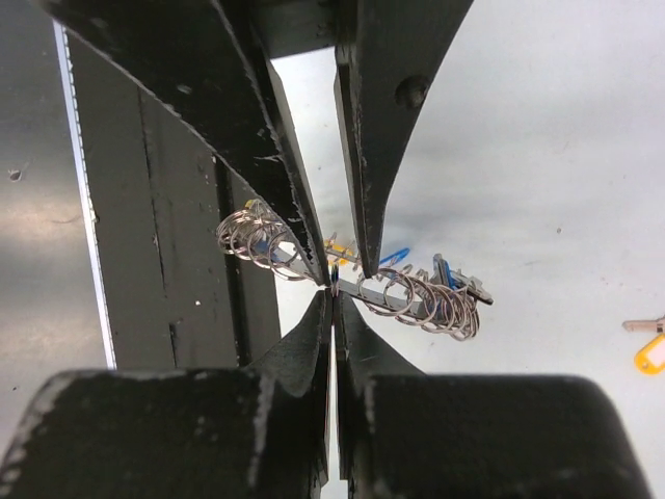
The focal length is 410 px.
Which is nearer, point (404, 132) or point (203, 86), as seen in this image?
point (203, 86)

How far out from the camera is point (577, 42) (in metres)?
0.33

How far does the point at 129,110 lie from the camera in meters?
0.35

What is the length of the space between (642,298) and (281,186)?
36.9cm

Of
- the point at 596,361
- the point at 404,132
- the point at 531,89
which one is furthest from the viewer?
the point at 596,361

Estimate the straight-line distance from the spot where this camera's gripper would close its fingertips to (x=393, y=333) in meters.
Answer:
0.23

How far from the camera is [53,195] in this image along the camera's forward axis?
37.1 cm

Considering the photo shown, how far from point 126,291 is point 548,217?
382 mm

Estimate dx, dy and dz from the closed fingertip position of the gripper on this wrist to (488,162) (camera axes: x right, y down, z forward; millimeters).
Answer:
(129, -92, 192)

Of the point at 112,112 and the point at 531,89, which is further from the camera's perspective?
the point at 112,112

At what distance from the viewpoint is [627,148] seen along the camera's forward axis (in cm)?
33.3

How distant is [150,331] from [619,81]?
0.46m

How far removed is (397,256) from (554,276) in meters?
0.14

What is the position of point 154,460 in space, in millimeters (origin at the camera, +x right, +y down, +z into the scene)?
(-14, 16, 30)

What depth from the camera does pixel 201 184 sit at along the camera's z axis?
14.16 inches

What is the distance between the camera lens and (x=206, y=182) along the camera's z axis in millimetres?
359

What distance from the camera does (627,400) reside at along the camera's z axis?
0.36m

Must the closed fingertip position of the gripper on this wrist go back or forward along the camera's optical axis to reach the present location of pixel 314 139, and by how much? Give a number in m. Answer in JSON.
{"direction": "forward", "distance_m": 0.201}

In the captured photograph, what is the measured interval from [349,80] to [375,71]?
1.2 centimetres

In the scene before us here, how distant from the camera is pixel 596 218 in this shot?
1.119 ft

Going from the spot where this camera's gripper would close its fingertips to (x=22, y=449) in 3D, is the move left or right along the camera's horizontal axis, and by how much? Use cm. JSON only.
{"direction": "left", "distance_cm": 2.3}

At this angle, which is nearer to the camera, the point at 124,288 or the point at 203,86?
the point at 203,86

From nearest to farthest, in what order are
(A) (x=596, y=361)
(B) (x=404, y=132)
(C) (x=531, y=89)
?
(B) (x=404, y=132), (C) (x=531, y=89), (A) (x=596, y=361)

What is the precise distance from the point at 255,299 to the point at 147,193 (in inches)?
5.33

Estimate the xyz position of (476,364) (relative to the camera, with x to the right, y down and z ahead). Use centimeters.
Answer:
(12.5, 10.0, 36.3)

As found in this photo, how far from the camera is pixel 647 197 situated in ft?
1.10

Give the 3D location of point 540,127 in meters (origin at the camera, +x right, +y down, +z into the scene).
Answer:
(0.170, -0.104, 0.336)
